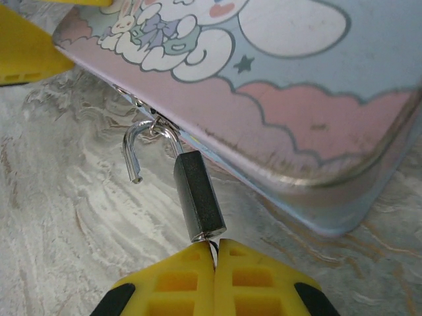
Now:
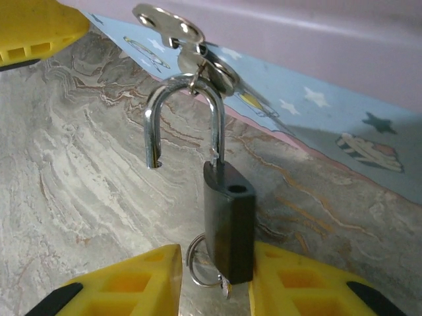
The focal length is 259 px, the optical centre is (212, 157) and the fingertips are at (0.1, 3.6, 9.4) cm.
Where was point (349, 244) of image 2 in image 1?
[401, 267]
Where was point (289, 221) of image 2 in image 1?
[340, 247]
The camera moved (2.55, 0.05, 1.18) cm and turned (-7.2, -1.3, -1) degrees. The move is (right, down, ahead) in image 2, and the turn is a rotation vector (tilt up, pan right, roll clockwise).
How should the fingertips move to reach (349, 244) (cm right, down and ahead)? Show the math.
Same point in image 1: (401, 267)
Lens distortion: small
Corrected for the turn = (401, 267) rotated by (7.2, 1.3, 1) degrees = (400, 235)
Shift in x = 400 − 349 = 51 px
Pixels from centre = 400 − 212 = 188 px
Depth = (focal length × move right − pixels from centre × move ahead) ÷ shift = (259 × 2.55 − 188 × 1.18) ÷ 51 = (660.45 − 221.84) ÷ 51 = 438.61 ÷ 51 = 8.6 cm
Right of the camera = (x − centre x) × depth ÷ focal length = (349 − 212) × 8.6 ÷ 259 = 4.5 cm
Down from the camera = (y − centre y) × depth ÷ focal length = (244 − 157) × 8.6 ÷ 259 = 2.9 cm
From the fingertips = (right, down, depth) − fingertips = (4.5, 2.9, 8.6) − (0.1, 3.6, 9.4) = (4.4, -0.7, -0.8) cm
Between the fingers? maybe
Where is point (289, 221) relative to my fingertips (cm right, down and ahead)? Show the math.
Same point in image 1: (340, 247)
Lens distortion: small
Corrected for the turn = (340, 247) rotated by (7.2, 1.3, 1) degrees = (341, 215)
Shift in x = 341 − 289 = 52 px
Pixels from centre = 341 − 212 = 129 px
Depth = (focal length × move right − pixels from centre × move ahead) ÷ shift = (259 × 2.55 − 129 × 1.18) ÷ 52 = (660.45 − 152.22) ÷ 52 = 508.23 ÷ 52 = 9.8 cm
Right of the camera = (x − centre x) × depth ÷ focal length = (289 − 212) × 9.8 ÷ 259 = 2.9 cm
Down from the camera = (y − centre y) × depth ÷ focal length = (221 − 157) × 9.8 ÷ 259 = 2.4 cm
From the fingertips = (right, down, depth) − fingertips = (2.9, 2.4, 9.8) − (0.1, 3.6, 9.4) = (2.8, -1.2, 0.4) cm
Between the fingers? maybe
